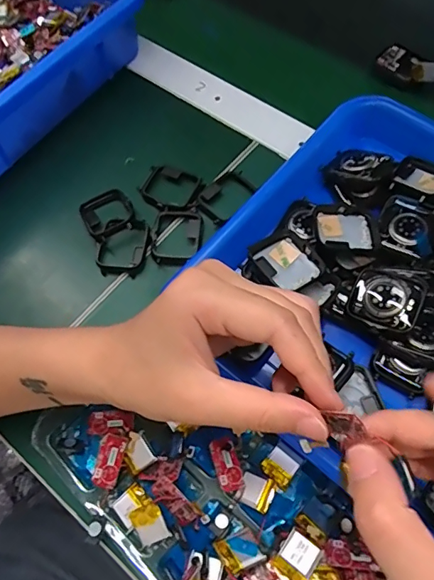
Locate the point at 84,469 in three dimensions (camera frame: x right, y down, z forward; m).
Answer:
(-0.082, 0.111, 0.290)

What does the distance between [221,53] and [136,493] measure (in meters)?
0.463

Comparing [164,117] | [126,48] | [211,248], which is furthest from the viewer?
[164,117]

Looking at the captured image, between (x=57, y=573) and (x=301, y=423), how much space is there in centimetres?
35.8

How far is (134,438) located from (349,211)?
19.9 cm

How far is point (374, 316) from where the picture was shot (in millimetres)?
278

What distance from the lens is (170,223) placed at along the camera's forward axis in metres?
0.360

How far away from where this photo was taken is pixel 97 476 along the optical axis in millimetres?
274

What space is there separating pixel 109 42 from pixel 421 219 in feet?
0.942

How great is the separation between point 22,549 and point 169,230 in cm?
33.3

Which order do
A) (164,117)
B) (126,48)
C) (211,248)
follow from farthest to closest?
(164,117) → (126,48) → (211,248)

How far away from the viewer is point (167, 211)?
0.360 meters

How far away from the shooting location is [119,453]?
0.911ft

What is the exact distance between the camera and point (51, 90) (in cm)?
37.8

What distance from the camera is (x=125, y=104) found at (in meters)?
0.455

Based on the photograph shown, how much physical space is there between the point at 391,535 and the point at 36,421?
21.8cm

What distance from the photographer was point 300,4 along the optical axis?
1498 mm

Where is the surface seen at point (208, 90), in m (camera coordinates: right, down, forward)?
(-0.008, -0.180, 0.425)

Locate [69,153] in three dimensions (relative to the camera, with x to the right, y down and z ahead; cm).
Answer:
(-14.1, -13.0, 44.8)

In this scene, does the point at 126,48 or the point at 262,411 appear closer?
the point at 262,411

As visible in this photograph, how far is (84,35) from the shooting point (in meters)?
0.374

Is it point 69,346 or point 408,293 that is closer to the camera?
point 69,346
